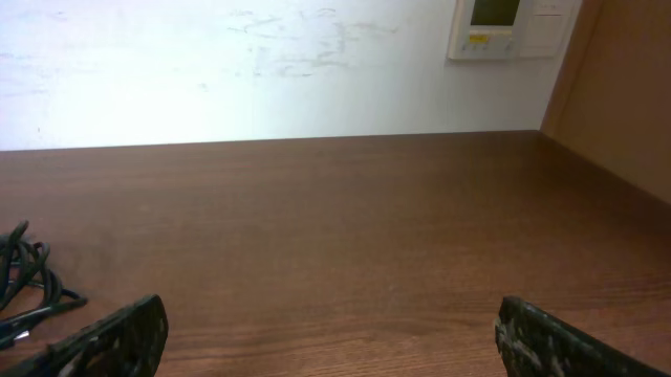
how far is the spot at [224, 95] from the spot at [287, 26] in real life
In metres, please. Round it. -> approx. 0.15 m
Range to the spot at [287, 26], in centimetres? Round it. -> approx. 54 cm
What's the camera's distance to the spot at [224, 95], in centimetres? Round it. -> approx. 58 cm
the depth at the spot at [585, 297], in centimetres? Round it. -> approx. 33 cm
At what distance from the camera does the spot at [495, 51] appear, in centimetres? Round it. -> approx. 62 cm
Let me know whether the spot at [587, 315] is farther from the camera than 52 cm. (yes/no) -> no
